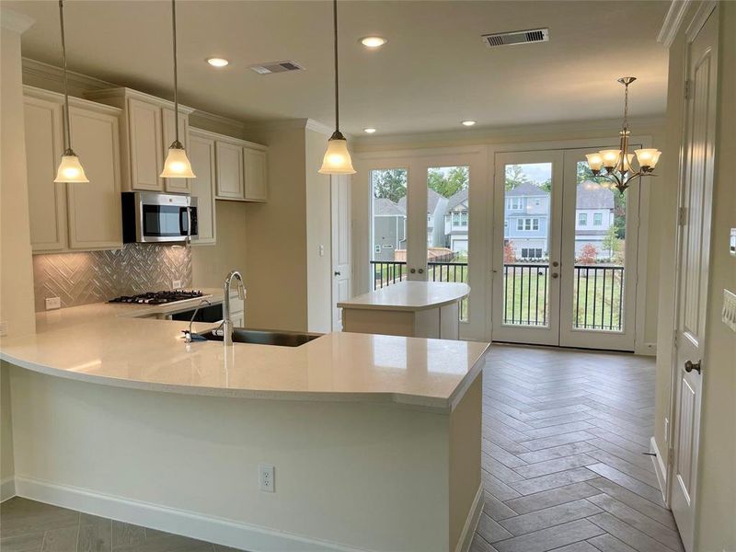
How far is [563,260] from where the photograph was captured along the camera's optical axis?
6.25 meters

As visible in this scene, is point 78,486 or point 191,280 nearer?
point 78,486

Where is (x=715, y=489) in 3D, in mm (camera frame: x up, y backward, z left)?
(-777, -1877, -1262)

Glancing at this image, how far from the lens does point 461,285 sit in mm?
5133

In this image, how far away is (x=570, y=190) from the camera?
20.2 ft

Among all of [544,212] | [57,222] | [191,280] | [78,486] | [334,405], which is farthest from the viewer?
[544,212]

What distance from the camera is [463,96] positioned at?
186 inches

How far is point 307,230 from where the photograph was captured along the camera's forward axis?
5871mm

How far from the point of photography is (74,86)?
3.94m

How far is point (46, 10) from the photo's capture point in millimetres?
2789

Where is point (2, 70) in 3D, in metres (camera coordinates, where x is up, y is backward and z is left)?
(1.10, -2.77, 1.96)

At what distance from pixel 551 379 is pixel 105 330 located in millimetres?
3968

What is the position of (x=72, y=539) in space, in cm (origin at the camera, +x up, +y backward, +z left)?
(-129, -252, 144)

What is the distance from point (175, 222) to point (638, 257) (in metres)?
5.01

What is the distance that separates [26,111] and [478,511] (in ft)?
11.6

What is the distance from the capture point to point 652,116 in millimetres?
5691

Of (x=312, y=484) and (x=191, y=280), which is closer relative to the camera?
(x=312, y=484)

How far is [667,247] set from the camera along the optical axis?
3074mm

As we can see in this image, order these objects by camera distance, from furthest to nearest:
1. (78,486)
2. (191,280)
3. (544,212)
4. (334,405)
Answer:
(544,212), (191,280), (78,486), (334,405)

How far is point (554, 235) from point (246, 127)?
3878mm

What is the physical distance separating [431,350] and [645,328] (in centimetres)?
460

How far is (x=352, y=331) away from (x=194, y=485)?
1914 mm

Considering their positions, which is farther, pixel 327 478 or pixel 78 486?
pixel 78 486
